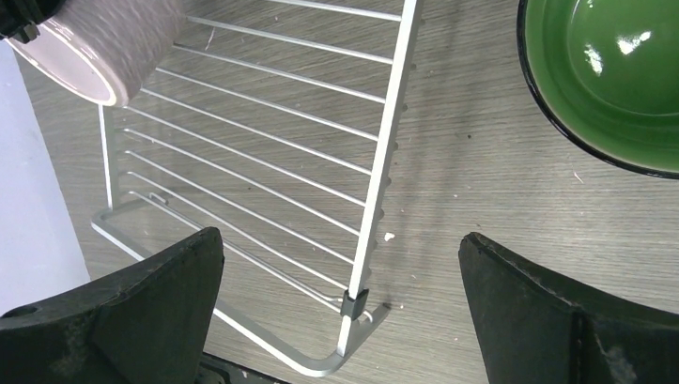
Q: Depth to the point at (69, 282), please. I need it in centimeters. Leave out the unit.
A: 74.5
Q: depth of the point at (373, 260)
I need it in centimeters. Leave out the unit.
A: 34.2
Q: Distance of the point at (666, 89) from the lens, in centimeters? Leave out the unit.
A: 19.8
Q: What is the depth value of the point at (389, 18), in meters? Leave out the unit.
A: 0.267
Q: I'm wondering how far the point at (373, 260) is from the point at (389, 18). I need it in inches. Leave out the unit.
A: 7.4
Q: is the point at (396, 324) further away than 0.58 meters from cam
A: no
